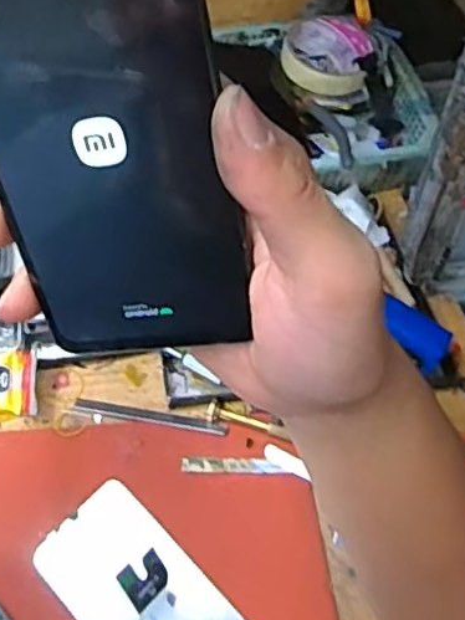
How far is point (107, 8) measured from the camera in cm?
16.7

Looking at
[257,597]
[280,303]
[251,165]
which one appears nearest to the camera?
[251,165]

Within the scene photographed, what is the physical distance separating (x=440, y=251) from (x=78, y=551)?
1.104ft

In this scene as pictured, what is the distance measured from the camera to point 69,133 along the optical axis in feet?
0.630

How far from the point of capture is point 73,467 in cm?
49.1

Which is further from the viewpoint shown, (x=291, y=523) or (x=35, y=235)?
(x=291, y=523)

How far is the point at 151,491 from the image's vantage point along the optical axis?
19.24 inches

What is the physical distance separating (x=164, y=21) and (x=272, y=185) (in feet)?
0.171

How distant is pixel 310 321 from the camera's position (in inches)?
8.21

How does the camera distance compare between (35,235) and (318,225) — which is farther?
(35,235)

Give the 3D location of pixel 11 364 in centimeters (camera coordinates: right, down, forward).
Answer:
(-16.6, 4.0, 52.2)

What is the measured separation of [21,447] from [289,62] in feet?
1.318

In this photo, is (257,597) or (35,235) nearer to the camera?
(35,235)

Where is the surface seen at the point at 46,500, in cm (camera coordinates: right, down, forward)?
(-12.7, 12.5, 48.6)

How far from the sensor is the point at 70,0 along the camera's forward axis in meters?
0.166

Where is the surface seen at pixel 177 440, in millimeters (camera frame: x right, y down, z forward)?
(-41, 87, 509)

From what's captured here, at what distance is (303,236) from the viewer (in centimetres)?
19.6

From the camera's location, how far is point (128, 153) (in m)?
0.197

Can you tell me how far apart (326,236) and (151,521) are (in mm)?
333

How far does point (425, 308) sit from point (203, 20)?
0.436 m

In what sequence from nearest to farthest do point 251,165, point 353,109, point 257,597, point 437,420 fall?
point 251,165
point 437,420
point 257,597
point 353,109

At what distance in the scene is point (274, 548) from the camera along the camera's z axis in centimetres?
47.7
